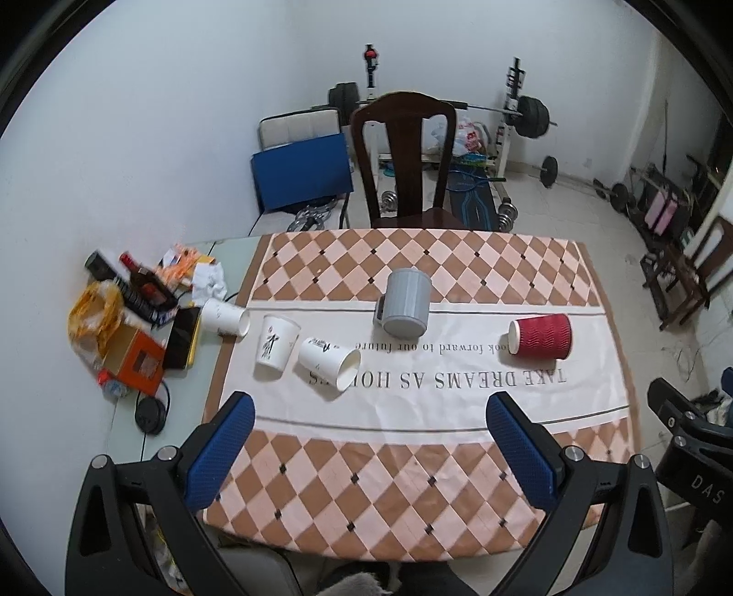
Between pixel (486, 199) and pixel (248, 173), the nearer to the camera turns out to be pixel (248, 173).
Along the camera's viewing axis, pixel (440, 201) is 114.9 centimeters out.
The distance between the lens and pixel (258, 129) is 104.4 centimeters.
